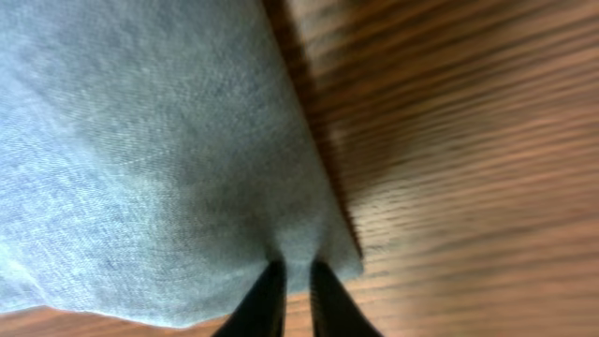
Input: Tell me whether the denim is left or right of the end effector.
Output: Left.
